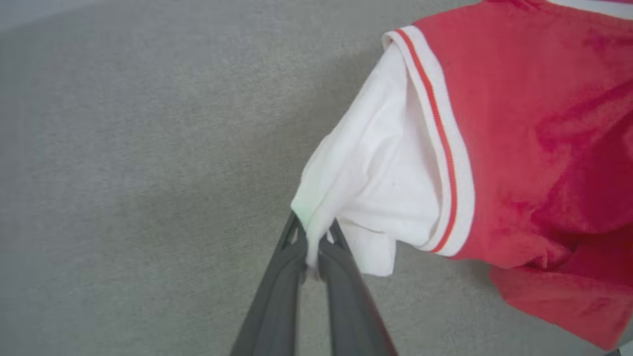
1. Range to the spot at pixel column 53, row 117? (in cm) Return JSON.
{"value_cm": 20}
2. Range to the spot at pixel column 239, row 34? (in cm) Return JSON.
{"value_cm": 23}
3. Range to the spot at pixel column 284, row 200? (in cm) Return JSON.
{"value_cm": 20}
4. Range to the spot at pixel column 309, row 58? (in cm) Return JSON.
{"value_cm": 23}
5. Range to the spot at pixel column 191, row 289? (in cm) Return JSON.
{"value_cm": 18}
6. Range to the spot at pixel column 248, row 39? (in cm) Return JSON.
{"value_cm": 23}
